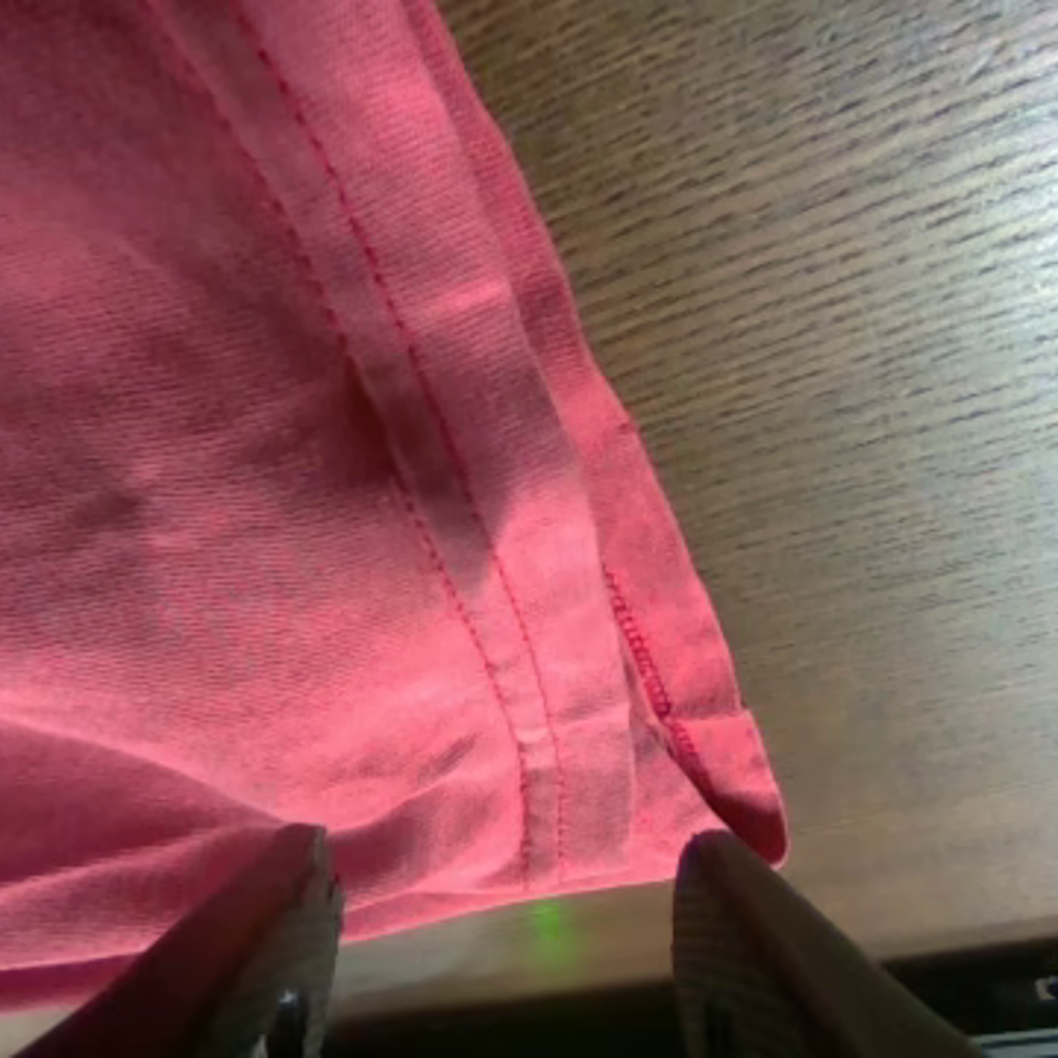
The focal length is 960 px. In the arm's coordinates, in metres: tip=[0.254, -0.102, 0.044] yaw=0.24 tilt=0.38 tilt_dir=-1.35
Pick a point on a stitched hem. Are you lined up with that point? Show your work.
Stitched hem: pixel (542, 636)
Spot straight below the gripper: (505, 612)
Offset right in the picture ≈ 0.005 m
Offset up in the picture ≈ -0.006 m
Picture right, in the arm's axes = (cos(yaw), sin(yaw)) = (cos(0.24), sin(0.24)) = (0.971, 0.238)
Picture up, in the arm's axes = (-sin(yaw), cos(yaw)) = (-0.238, 0.971)
Move = offset right × picture right + offset up × picture up = 0.005 × (0.971, 0.238) + (-0.006) × (-0.238, 0.971) = (0.006, -0.005) m
Goal = tip + move = (0.254, -0.102) + (0.006, -0.005) = (0.260, -0.107) m
Length of the move = √(0.006² + (-0.005)²) = 0.008 m
Lined up (within 0.02 m)? 0.008 < 0.02, so yes
